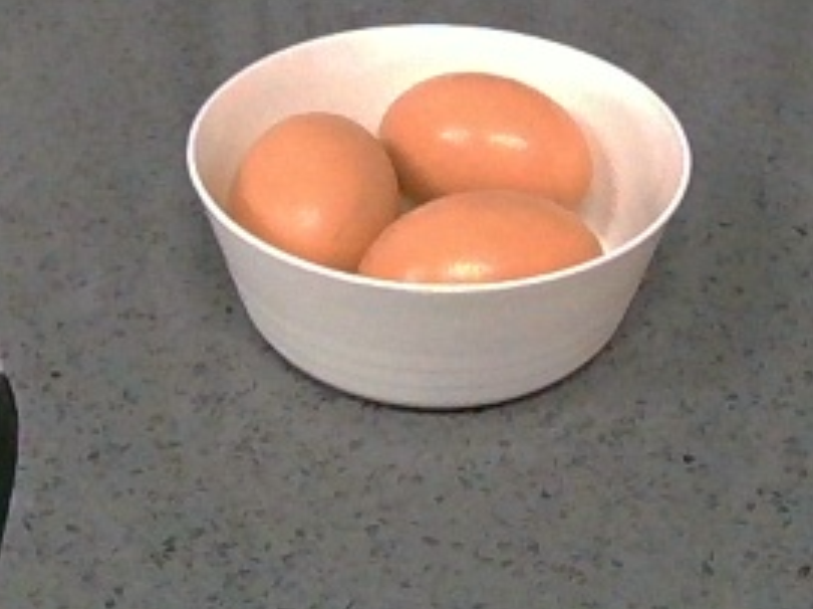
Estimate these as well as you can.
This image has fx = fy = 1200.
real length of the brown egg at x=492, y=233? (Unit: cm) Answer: 4.8 centimeters
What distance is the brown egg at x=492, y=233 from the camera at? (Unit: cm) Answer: 25.8 centimeters
